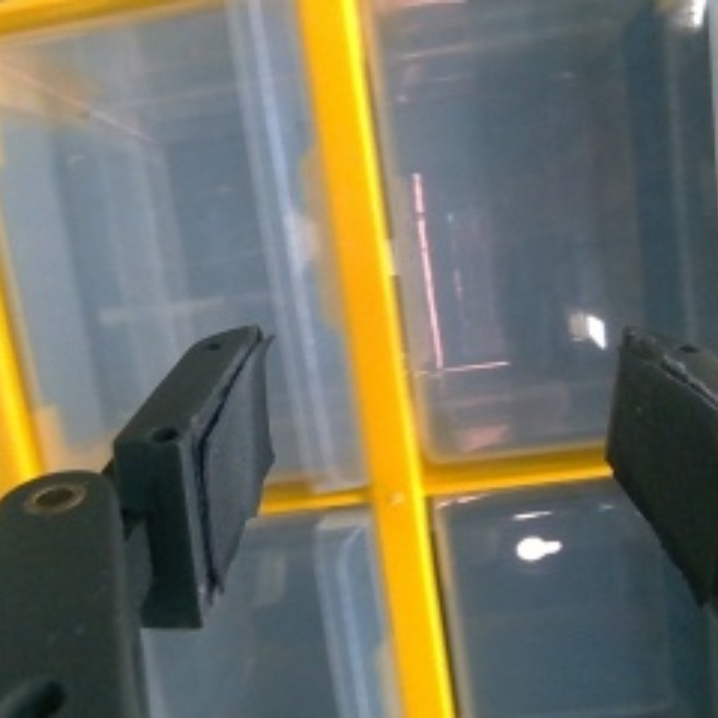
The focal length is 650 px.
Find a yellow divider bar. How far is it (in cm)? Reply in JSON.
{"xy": [378, 318], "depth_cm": 14.7}
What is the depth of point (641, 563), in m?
0.162
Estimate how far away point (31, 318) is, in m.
0.157
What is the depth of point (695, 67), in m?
0.142
